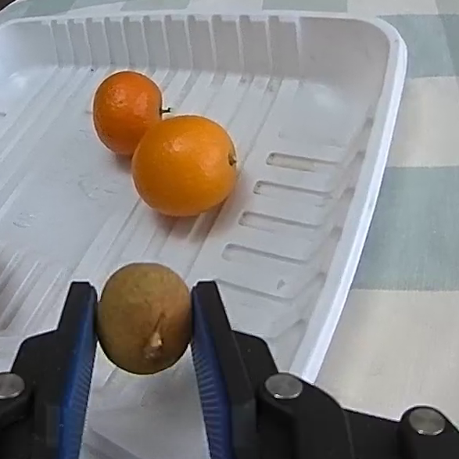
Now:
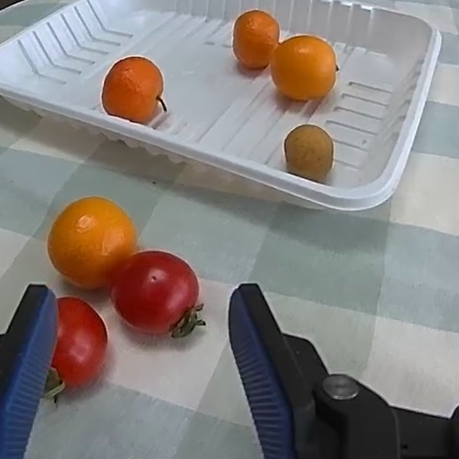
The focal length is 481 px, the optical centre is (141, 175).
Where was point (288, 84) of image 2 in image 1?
[161, 202]
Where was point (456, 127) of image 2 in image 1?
[437, 215]
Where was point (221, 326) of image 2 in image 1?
out of view
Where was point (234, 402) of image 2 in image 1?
out of view
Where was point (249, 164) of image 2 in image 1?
hidden
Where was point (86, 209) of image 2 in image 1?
out of view
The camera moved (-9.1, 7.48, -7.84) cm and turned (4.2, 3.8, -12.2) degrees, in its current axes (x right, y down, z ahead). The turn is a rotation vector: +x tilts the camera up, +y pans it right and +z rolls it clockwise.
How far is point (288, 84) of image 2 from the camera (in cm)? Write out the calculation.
Match in image 1: (161, 202)
Lens distortion: too large to triangulate
Estimated depth: about 25.9 cm
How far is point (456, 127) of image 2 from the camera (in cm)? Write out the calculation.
Match in image 1: (437, 215)
Lens distortion: too large to triangulate
Estimated depth: about 23.3 cm
